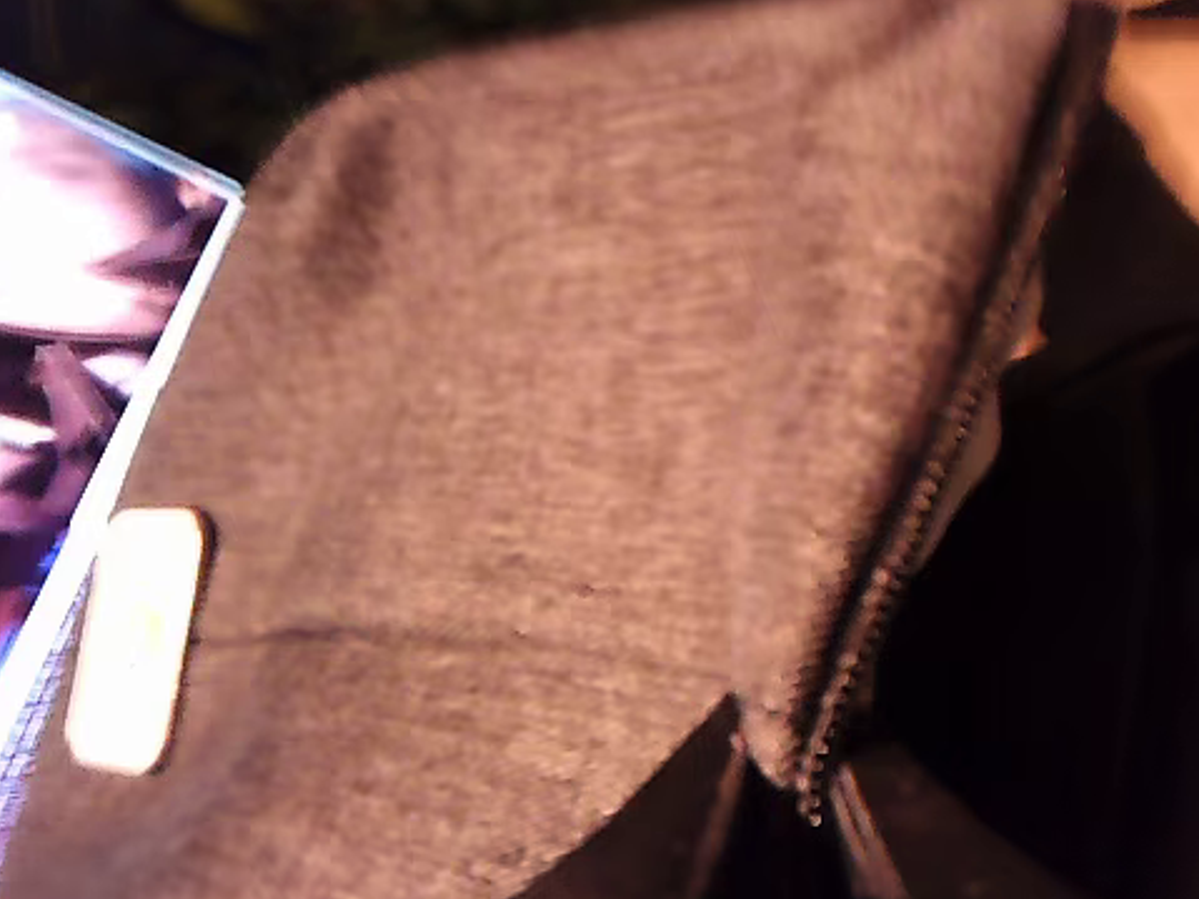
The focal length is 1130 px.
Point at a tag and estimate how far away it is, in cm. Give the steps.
Pixel: (148, 562)
Endpoints: (109, 769), (160, 509)
Apparent size = √((160 − 109)² + (769 − 509)²) = 265 px
Real size ≈ 5.0 cm
Distance from the camera = focal length × real size ÷ apparent size = 1130 × 5.0 ÷ 265 = 21.3 cm
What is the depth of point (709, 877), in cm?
9.0
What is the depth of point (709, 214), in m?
0.17
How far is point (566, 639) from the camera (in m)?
0.16
